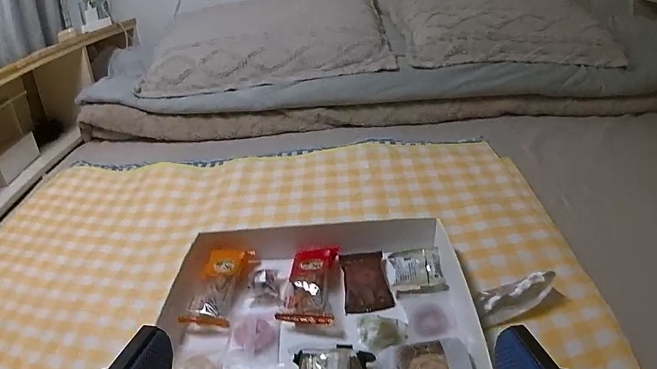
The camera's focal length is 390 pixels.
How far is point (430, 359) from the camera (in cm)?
31.3
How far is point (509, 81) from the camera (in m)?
0.85
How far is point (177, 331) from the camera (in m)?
0.39
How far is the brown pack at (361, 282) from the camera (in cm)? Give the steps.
Actual span ~ 4.8 cm
Endpoints: (344, 285), (387, 280)
Apparent span = sqrt((387 - 344)**2 + (285 - 280)**2) = 43 px
Depth = focal length * actual span / apparent span = 390 * 4.8 / 43 = 43.5 cm
